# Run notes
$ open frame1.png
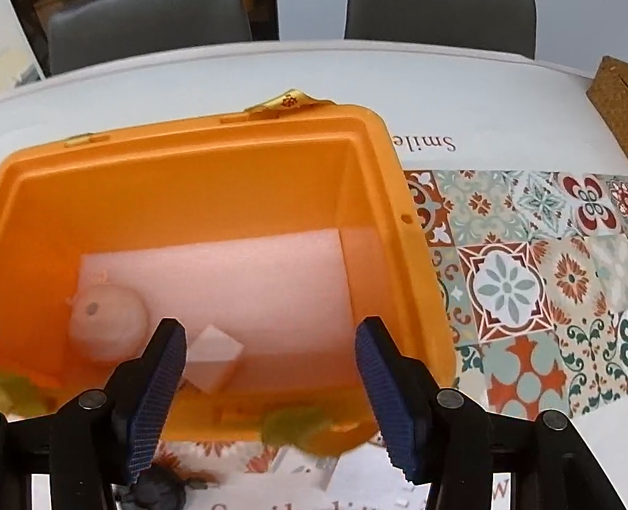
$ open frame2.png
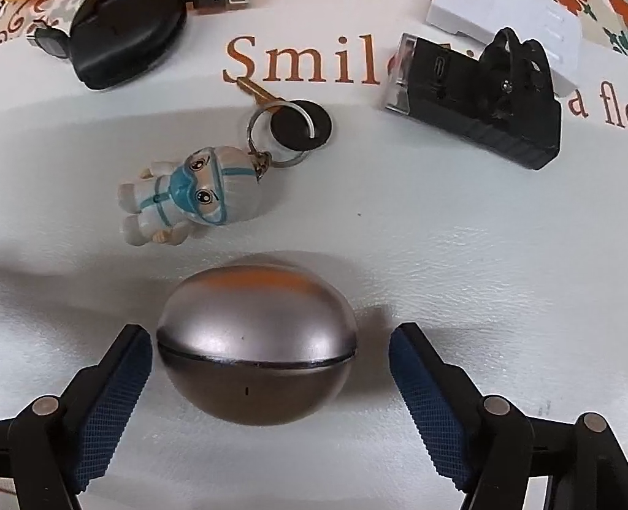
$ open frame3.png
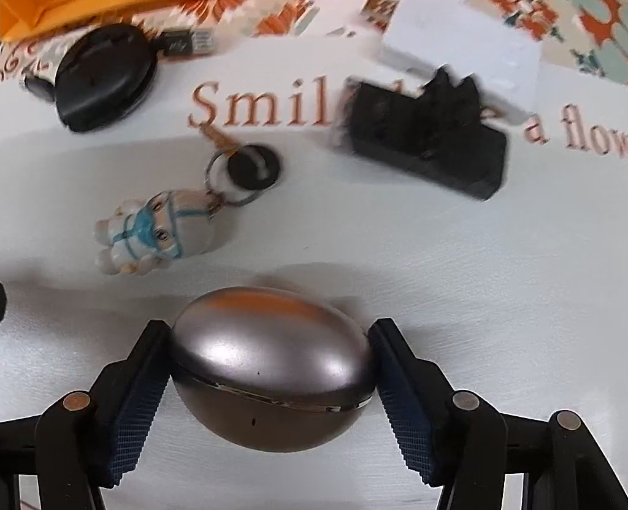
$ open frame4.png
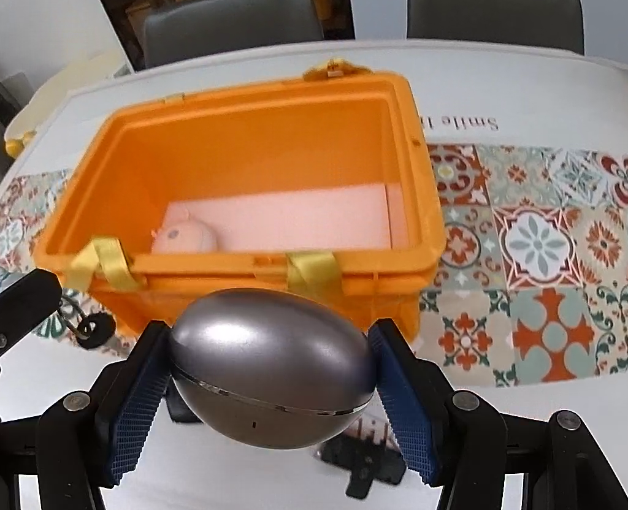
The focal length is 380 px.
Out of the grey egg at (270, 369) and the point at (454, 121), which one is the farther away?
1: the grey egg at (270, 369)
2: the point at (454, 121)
2
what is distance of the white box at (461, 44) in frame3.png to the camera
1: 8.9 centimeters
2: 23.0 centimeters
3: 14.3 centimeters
3
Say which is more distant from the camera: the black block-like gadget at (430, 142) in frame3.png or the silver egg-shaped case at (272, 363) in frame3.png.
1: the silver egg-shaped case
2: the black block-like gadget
2
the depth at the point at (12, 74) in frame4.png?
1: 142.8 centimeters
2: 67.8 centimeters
1
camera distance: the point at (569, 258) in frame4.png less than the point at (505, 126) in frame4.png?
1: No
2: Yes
2
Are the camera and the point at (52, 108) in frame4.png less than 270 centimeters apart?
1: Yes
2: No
1
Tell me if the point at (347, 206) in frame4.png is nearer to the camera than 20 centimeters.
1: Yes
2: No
2
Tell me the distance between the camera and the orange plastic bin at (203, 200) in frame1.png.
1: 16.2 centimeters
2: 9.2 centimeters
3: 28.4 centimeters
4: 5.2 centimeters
3
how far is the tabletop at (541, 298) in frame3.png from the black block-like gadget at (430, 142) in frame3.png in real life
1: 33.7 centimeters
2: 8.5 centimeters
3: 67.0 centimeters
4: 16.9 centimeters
2
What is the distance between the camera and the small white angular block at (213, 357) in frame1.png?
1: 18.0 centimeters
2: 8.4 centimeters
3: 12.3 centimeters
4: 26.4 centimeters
4
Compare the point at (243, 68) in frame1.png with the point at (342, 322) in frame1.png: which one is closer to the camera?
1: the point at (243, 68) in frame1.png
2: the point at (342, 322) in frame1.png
2
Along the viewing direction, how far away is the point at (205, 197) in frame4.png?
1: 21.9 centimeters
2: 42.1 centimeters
2
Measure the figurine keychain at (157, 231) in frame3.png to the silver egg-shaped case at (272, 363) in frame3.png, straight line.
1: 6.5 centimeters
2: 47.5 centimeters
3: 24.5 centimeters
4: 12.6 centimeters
1
